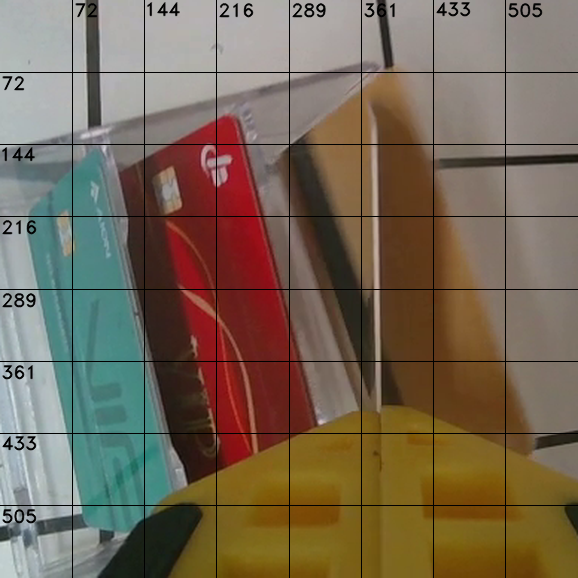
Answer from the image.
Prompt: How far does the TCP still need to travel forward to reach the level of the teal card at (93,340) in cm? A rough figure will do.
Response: 5 cm

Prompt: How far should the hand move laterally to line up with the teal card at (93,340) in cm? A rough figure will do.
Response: Left by 7 cm

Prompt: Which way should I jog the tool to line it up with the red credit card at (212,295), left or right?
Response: Left

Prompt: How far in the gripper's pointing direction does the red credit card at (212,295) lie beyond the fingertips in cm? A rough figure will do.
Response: 5 cm

